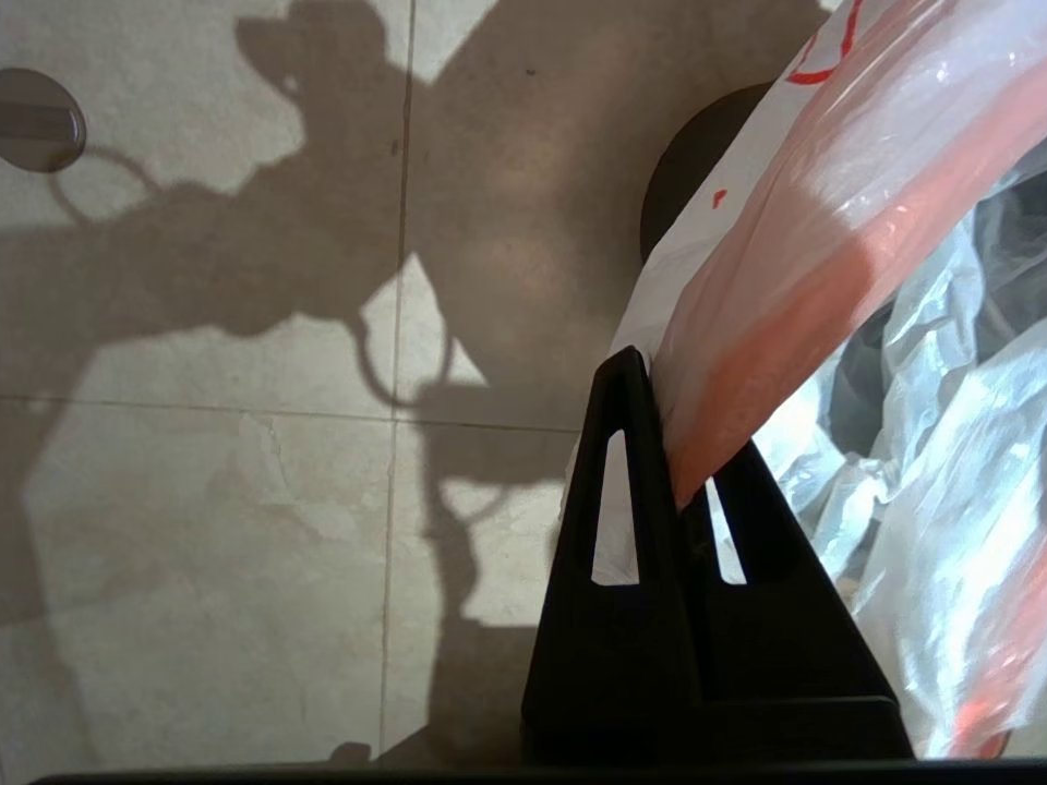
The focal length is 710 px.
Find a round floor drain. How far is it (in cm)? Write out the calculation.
Position in the image: (29, 119)
Endpoints: (4, 161), (55, 79)
Apparent span = sqrt((55 - 4)**2 + (161 - 79)**2) = 97 px
Physical span ~ 6.2 cm
Depth = focal length * physical span / apparent span = 710 * 6.2 / 97 = 45.4 cm
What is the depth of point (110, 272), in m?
0.48
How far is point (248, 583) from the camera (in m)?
0.58
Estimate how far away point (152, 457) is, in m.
0.53
